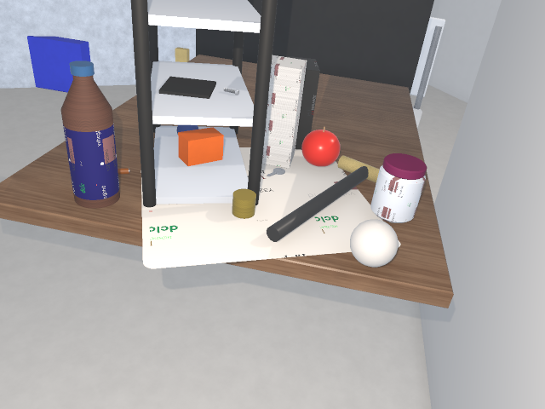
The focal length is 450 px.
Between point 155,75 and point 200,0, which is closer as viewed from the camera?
point 200,0

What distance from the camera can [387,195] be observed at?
723mm

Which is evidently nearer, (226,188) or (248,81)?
(226,188)

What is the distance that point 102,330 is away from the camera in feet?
4.574

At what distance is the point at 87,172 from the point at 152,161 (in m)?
0.093

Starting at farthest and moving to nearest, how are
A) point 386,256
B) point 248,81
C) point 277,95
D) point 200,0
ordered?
point 248,81 > point 277,95 > point 200,0 > point 386,256

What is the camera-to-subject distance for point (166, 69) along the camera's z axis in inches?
33.48

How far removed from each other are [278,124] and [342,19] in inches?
29.13

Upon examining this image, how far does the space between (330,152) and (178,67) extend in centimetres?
33.3

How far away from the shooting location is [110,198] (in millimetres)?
705

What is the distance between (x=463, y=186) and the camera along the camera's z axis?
134.5 cm

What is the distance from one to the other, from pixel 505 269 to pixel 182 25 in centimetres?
79.0

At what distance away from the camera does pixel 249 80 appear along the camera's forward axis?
4.432ft

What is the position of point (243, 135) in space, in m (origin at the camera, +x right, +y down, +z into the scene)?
(-0.063, -0.153, 0.998)

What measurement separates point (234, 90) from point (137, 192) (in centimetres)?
23.4

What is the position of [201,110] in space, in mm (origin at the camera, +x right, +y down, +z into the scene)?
(-107, -142, 688)

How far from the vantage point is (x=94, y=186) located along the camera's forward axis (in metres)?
0.680

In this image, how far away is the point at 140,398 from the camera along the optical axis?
1211 mm

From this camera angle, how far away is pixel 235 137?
3.117 ft

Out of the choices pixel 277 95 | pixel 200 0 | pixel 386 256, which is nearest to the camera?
pixel 386 256

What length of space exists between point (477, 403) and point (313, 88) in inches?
29.41

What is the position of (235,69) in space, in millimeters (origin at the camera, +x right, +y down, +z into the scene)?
(-73, -267, 898)
